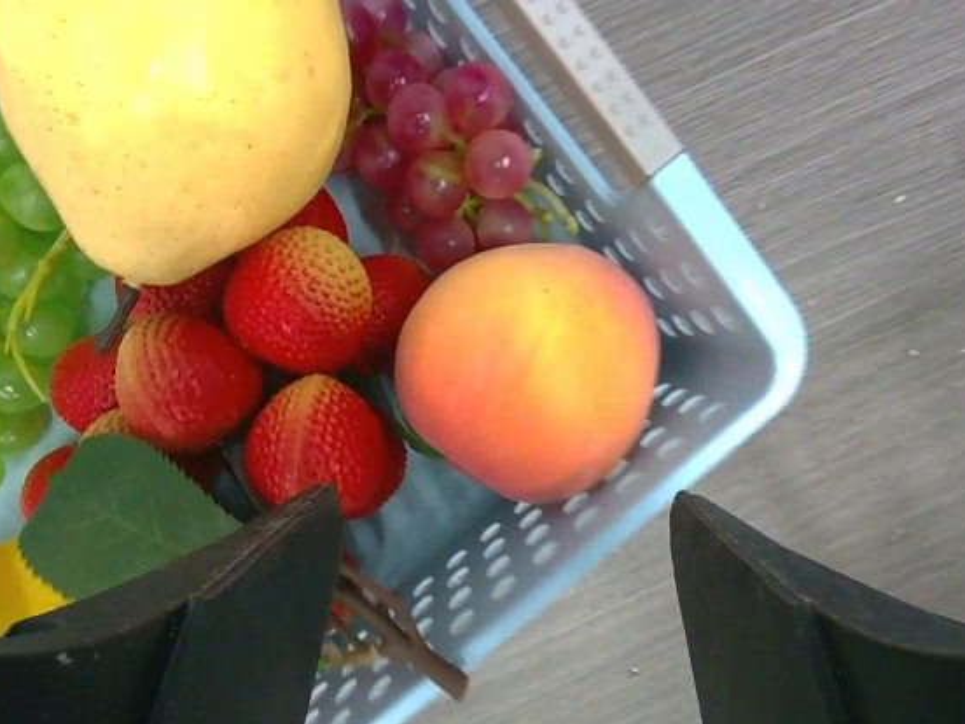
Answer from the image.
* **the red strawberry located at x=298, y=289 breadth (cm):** 3.5
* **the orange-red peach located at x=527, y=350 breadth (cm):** 6.8
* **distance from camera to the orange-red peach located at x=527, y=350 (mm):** 173
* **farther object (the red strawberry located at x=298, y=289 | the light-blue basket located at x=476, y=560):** light-blue basket
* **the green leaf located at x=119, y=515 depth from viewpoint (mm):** 163
